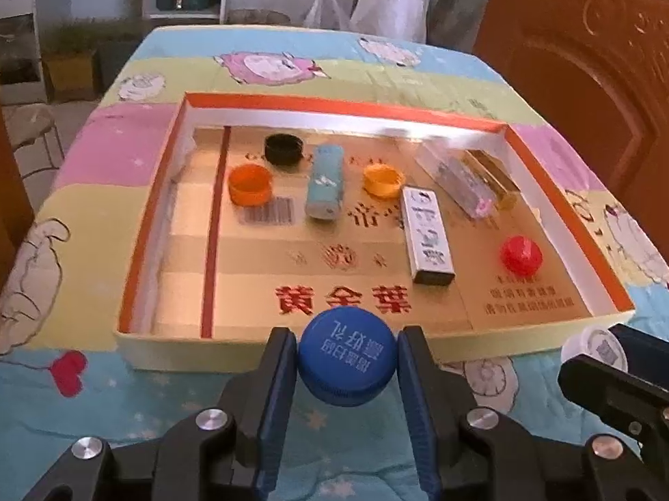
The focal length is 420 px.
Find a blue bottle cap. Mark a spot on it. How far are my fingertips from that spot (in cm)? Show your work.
Where the fingertips would meet: at (348, 340), depth ≈ 13.1 cm
Blue bottle cap: at (346, 358), depth ≈ 11.3 cm
Forward = object depth - fingertip depth = 11.3 - 13.1 = -1.8 cm
Right of the fingertips ≈ 0.0 cm
Down from the fingertips ≈ 0.1 cm
Distance = sqrt(forward^2 + right^2 + down^2) = sqrt((-1.8)^2 + 0.0^2 + 0.1^2) = 1.8 cm
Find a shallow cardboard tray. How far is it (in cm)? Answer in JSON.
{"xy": [189, 351], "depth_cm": 16.8}
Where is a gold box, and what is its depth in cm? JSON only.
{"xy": [493, 174], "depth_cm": 33.0}
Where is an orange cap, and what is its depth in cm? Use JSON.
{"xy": [251, 185], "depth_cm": 27.2}
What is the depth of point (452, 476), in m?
0.068
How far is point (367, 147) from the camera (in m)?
0.354
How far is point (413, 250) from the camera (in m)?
0.255
